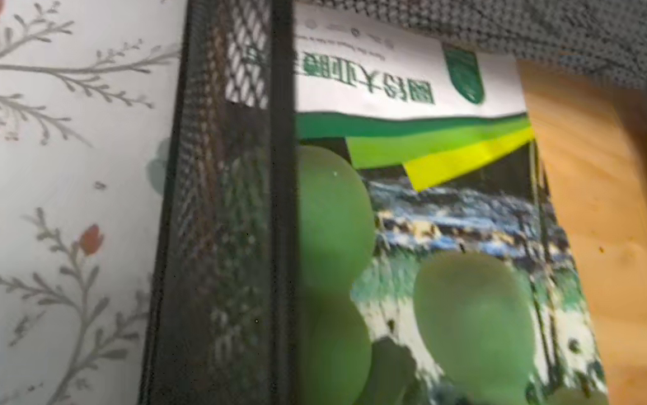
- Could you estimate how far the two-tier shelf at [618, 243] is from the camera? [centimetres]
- 18.8 centimetres or so.
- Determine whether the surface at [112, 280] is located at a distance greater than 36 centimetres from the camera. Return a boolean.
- false
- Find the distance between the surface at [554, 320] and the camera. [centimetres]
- The surface at [554, 320] sits about 17.0 centimetres away.
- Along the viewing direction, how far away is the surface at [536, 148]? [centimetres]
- That's 19.0 centimetres.
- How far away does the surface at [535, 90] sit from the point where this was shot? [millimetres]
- It's about 201 millimetres away.
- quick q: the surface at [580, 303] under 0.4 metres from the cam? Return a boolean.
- true
